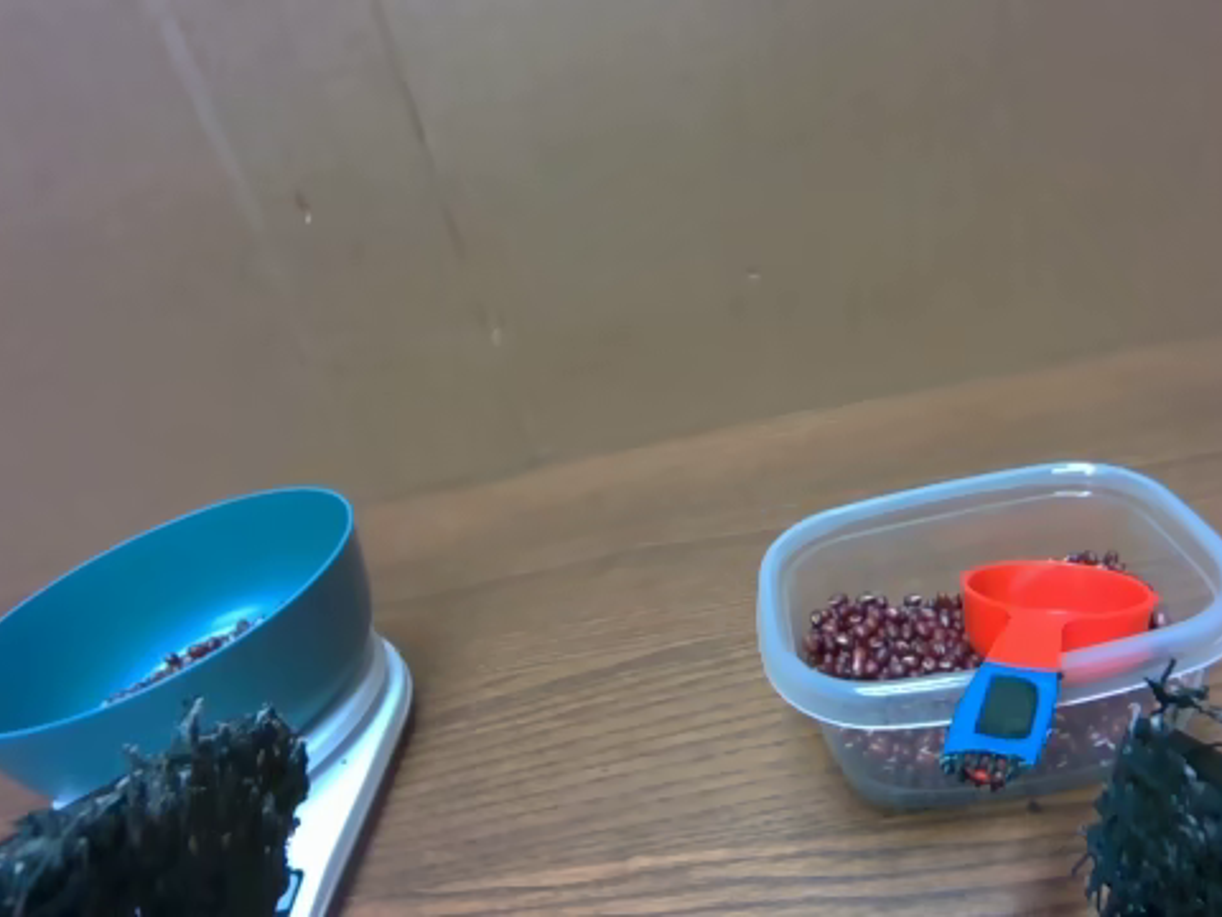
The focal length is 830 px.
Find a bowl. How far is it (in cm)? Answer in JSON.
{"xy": [892, 543], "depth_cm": 34.7}
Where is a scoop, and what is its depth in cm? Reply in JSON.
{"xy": [1001, 724], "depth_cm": 20.8}
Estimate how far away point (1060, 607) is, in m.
0.29
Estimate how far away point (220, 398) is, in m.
0.63
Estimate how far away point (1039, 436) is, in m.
0.52
